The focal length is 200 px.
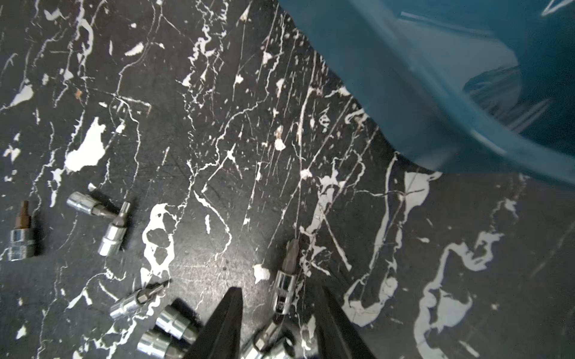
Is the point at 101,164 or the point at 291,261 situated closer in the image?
the point at 291,261

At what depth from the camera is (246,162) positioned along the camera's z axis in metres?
0.127

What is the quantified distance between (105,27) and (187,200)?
140mm

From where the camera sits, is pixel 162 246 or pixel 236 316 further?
pixel 162 246

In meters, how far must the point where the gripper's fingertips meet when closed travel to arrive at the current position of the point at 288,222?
0.038

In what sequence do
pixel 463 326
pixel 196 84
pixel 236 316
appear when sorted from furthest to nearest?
pixel 196 84 > pixel 463 326 > pixel 236 316

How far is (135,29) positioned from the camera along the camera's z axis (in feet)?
0.478

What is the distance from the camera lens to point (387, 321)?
11.0 cm

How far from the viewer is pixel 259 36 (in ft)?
0.429

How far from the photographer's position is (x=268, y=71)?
129mm

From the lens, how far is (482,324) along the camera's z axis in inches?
4.07

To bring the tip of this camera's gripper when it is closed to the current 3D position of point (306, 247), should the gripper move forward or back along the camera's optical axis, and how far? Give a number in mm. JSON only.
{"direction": "forward", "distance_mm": 24}

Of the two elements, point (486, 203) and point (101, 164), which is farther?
point (101, 164)

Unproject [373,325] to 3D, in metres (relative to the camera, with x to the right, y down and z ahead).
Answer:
(0.052, 0.074, 0.111)

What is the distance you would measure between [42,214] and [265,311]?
0.575 feet

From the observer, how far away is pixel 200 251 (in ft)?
0.420

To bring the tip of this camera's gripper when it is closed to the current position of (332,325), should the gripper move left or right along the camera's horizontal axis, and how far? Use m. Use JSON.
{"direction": "right", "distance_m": 0.017}

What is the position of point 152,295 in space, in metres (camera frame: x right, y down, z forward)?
(-0.080, 0.068, 0.128)

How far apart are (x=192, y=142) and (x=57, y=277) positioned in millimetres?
134

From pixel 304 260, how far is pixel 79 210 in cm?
15.1

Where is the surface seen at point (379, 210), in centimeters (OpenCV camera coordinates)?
(5.7, 1.5, 11.4)

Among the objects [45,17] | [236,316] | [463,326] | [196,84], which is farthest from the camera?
[45,17]

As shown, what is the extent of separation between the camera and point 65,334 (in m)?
0.139

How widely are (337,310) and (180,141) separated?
0.127 m

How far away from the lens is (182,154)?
0.440 feet

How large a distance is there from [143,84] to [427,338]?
0.228m

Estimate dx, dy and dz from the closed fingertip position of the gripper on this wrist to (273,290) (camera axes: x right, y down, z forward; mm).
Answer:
(-4, 10, 24)
